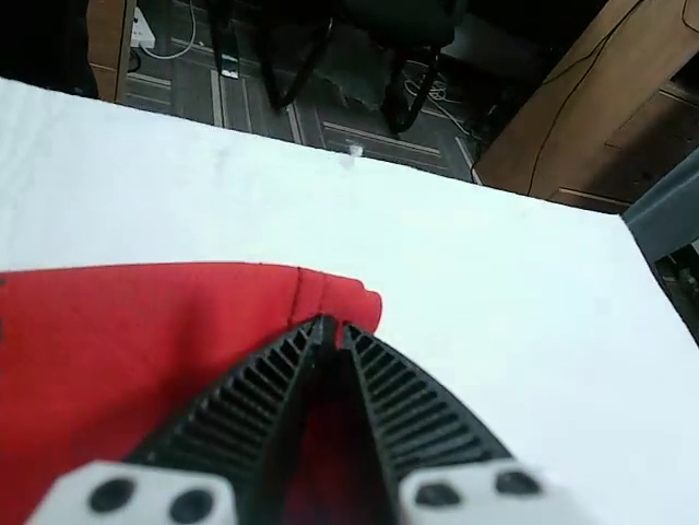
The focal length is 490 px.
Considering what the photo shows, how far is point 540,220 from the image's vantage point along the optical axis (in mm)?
325

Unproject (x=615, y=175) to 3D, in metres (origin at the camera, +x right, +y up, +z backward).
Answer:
(0.854, 0.291, -1.650)

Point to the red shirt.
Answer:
(131, 340)

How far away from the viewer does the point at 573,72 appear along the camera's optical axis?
1605 mm

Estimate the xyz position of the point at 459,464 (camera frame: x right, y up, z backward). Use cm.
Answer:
(1.7, -3.4, -8.4)

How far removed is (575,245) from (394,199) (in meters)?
0.134

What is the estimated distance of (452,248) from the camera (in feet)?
0.878

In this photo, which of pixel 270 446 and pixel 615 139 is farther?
pixel 615 139

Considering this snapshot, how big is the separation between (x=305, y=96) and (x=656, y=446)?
1.639 meters

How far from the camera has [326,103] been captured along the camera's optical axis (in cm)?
173.4

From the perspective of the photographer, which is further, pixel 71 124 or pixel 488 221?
pixel 488 221

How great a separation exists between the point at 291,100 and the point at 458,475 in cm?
163.5

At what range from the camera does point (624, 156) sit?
1.584m

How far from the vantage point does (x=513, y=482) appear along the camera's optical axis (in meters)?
0.079

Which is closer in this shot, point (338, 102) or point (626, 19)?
point (626, 19)

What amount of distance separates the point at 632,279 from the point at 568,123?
145.1 centimetres

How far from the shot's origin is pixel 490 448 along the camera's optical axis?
0.289 ft

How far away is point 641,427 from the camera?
24.6 centimetres
